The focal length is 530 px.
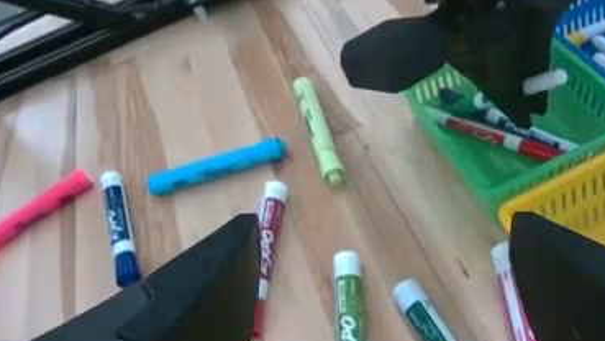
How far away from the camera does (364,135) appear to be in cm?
43.7

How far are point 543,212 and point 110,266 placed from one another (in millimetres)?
322

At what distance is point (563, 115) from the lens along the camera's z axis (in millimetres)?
380

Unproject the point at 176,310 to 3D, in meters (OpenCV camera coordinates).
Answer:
(-0.016, 0.017, 0.068)

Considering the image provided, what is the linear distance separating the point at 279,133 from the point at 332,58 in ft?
0.326

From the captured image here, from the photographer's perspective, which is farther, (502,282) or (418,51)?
(502,282)

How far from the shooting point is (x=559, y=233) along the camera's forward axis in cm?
9.1

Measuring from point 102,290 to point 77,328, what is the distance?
1.261 ft

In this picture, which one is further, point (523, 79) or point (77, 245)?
point (77, 245)

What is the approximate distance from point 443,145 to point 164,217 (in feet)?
0.778

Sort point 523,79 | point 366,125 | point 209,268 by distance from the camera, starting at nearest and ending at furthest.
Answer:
point 209,268
point 523,79
point 366,125

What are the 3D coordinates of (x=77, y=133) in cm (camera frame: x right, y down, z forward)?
(-23.0, -3.9, 56.0)

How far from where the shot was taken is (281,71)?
523 mm

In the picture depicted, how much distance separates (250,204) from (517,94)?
21.9 cm

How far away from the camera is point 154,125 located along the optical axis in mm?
529

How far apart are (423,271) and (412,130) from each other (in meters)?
0.125

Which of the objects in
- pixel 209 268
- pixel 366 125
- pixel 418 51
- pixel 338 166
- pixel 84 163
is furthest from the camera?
pixel 84 163

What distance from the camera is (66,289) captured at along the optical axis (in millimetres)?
433

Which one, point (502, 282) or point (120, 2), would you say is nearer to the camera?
point (502, 282)

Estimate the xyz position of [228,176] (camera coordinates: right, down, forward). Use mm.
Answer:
(-61, 4, 454)

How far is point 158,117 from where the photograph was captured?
0.535 metres

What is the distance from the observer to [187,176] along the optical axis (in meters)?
0.450

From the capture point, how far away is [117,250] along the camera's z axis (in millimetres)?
421
